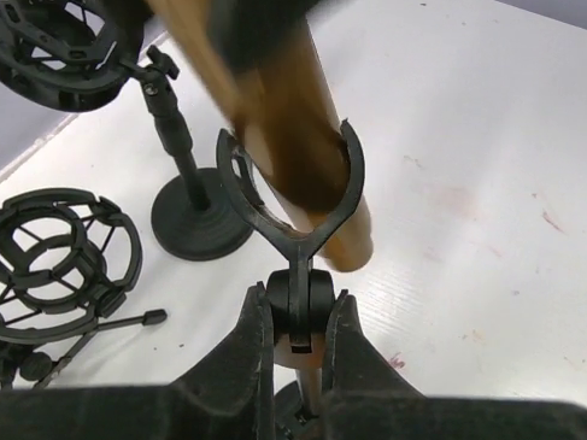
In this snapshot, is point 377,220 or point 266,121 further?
point 377,220

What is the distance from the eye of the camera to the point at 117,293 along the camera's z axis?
271 millimetres

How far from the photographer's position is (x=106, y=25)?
0.334 meters

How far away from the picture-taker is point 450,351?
1.348ft

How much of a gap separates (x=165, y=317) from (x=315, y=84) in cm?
35.8

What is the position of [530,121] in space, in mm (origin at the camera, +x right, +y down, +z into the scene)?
(288, -120, 557)

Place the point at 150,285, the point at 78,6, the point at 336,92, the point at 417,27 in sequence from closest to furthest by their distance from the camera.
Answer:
the point at 78,6 < the point at 150,285 < the point at 336,92 < the point at 417,27

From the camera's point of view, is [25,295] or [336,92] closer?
[25,295]

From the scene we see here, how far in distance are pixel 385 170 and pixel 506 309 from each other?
7.80 inches

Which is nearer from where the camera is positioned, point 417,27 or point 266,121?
point 266,121

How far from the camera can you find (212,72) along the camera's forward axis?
116 millimetres

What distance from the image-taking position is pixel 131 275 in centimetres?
27.7

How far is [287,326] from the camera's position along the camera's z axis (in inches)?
4.43

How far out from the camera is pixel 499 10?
2.225ft

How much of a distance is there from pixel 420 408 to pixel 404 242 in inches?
17.95

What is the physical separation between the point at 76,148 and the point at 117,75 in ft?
0.898

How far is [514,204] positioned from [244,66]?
46.0cm

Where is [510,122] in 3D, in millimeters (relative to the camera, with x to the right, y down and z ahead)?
(263, -118, 558)

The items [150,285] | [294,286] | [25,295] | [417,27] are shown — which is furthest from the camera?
[417,27]

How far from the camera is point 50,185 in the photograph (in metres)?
0.545

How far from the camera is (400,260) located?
464 millimetres

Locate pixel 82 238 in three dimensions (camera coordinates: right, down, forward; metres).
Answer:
(-0.116, 0.010, 0.270)

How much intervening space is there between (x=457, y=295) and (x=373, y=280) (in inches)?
3.24
